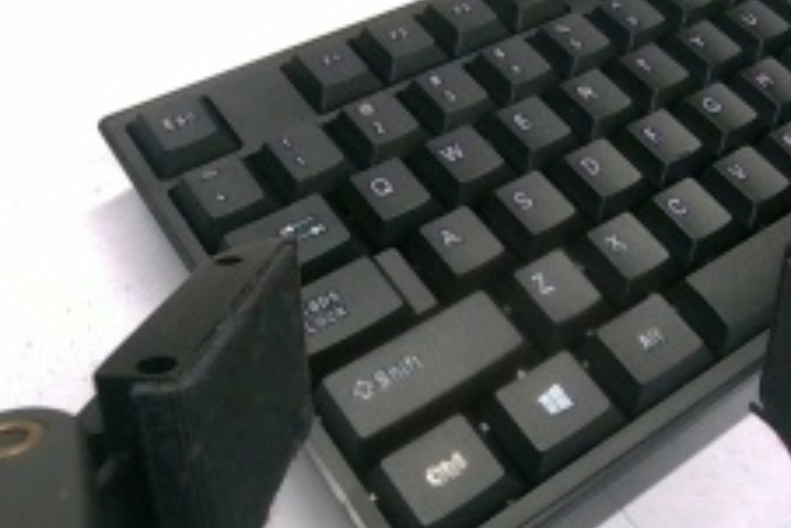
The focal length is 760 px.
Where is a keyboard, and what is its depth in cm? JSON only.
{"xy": [540, 159], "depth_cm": 16.8}
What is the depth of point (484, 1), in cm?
19.8
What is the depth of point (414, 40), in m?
0.182
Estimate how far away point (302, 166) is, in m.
0.159
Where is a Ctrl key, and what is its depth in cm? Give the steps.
Position in the image: (442, 480)
Edges: (392, 519), (491, 453)
Size in the image = sqrt((491 - 392)^2 + (519 - 453)^2) = 119 px
Real size ≈ 2.0 cm
Depth = focal length * real size / size in the image = 760 * 2.0 / 119 = 12.8 cm
